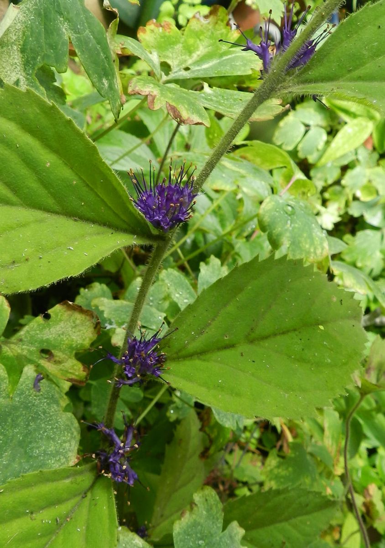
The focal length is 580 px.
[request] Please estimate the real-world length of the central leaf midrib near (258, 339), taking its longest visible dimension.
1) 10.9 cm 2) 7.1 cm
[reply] 2
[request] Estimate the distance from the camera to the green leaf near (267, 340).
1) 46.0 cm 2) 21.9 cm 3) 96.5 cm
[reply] 2
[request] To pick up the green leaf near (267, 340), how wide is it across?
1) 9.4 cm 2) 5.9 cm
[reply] 2
